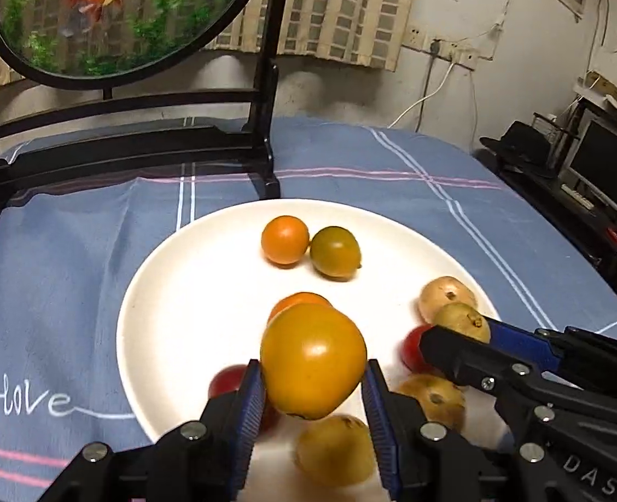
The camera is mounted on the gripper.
Camera distance of the spot at (137, 362)? Use m.
about 0.15 meters

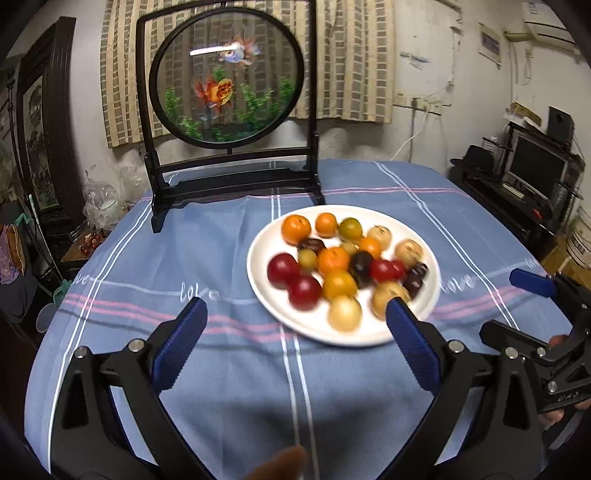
Camera distance of the spot at (287, 130)? Use m.
about 1.01 meters

